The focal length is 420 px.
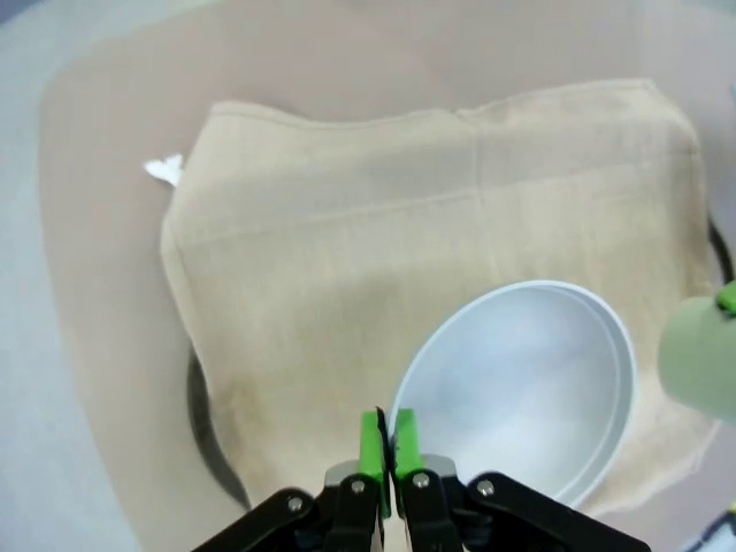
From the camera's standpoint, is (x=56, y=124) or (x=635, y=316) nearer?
(x=56, y=124)

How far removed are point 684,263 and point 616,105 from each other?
0.155 meters

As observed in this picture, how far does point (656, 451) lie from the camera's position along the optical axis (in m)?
0.309

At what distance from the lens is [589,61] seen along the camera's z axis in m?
0.284

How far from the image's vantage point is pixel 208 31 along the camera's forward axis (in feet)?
0.757

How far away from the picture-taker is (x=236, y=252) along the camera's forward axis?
0.237 meters

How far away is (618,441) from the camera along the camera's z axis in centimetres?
16.0

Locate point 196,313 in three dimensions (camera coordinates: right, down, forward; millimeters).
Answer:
(-99, 17, 236)

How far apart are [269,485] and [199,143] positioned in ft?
0.727

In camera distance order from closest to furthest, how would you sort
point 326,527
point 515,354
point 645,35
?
point 326,527 < point 515,354 < point 645,35

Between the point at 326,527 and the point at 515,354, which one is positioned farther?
the point at 515,354

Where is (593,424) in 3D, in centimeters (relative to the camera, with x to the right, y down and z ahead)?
(11.0, 6.6, 16.8)

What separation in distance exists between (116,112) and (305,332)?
7.48 inches

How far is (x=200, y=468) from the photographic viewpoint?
24.2 cm

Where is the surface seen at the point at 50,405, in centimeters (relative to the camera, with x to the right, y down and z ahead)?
(-21.4, 8.3, 22.2)

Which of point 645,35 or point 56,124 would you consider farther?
point 645,35

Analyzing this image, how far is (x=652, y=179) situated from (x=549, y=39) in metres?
0.146

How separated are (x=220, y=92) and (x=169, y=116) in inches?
1.40

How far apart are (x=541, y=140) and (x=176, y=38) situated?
0.264 meters

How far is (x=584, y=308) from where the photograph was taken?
158mm

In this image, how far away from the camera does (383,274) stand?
0.251m

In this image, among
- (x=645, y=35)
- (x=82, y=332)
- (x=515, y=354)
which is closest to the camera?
(x=515, y=354)

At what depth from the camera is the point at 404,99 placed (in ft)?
0.839
